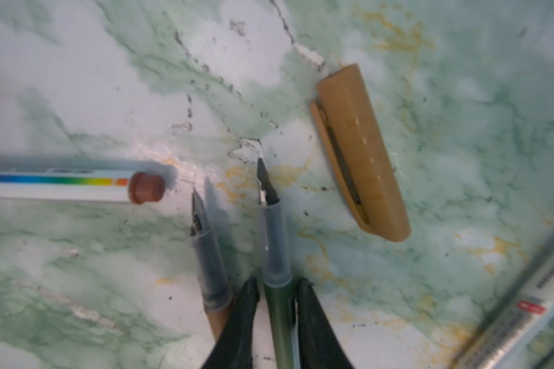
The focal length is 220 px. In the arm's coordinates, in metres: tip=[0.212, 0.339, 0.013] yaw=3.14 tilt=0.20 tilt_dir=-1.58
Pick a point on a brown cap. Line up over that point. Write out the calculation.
Brown cap: at (145, 188)
Spot straight below the gripper: (273, 290)
Error right in the image ~ -0.043 m
Error up in the image ~ 0.046 m
Image right, in the arm's axes = (cos(yaw), sin(yaw)) = (cos(3.14), sin(3.14)) = (-1.000, 0.002)
Image up, in the arm's axes = (-sin(yaw), cos(yaw)) = (-0.002, -1.000)
Move = error right * image right + error up * image up = -0.043 * (-1.000, 0.002) + 0.046 * (-0.002, -1.000) = (0.043, -0.046) m
New position = tip + move = (0.212, 0.339) + (0.043, -0.046) = (0.255, 0.293) m
Length of the move = sqrt(0.043**2 + (-0.046)**2) = 0.063 m
Already lined up (within 0.02 m)? 0.063 >= 0.02, so no
